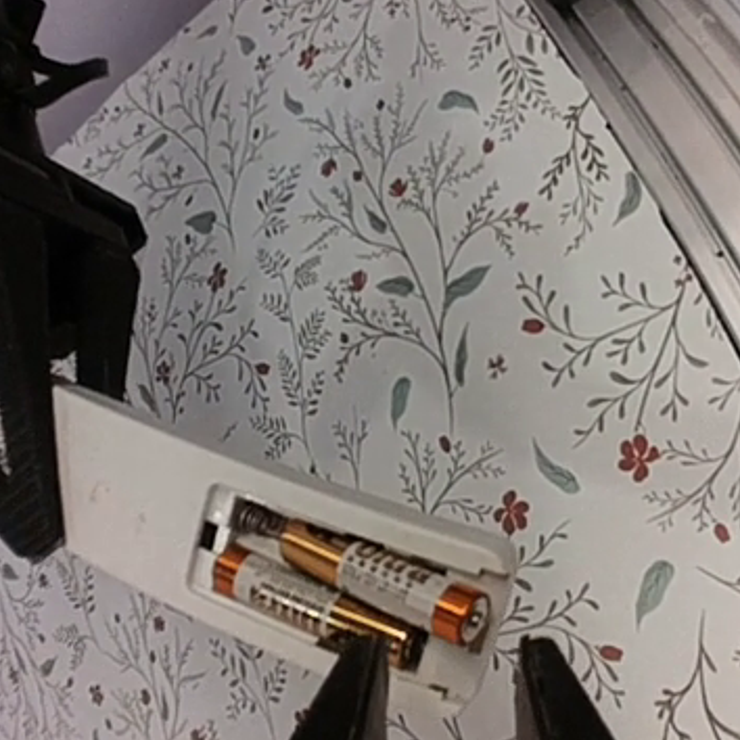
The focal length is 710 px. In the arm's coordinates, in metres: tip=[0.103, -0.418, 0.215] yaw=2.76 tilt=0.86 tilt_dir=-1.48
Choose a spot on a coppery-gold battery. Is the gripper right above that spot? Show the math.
Coppery-gold battery: at (387, 580)
Going straight down, the gripper lands at: (689, 569)
Gap right in the image ~ -0.021 m
Gap up in the image ~ 0.012 m
Image right, in the arm's axes = (cos(yaw), sin(yaw)) = (cos(2.76), sin(2.76)) = (-0.928, 0.372)
Image up, in the arm's axes = (-sin(yaw), cos(yaw)) = (-0.372, -0.928)
Move = gap right * image right + gap up * image up = -0.021 * (-0.928, 0.372) + 0.012 * (-0.372, -0.928) = (0.015, -0.019) m
Target = tip + move = (0.103, -0.418) + (0.015, -0.019) = (0.118, -0.437) m
Distance to move = sqrt(0.015**2 + (-0.019)**2) = 0.024 m
Lined up (within 0.02 m)? 0.024 >= 0.02, so no
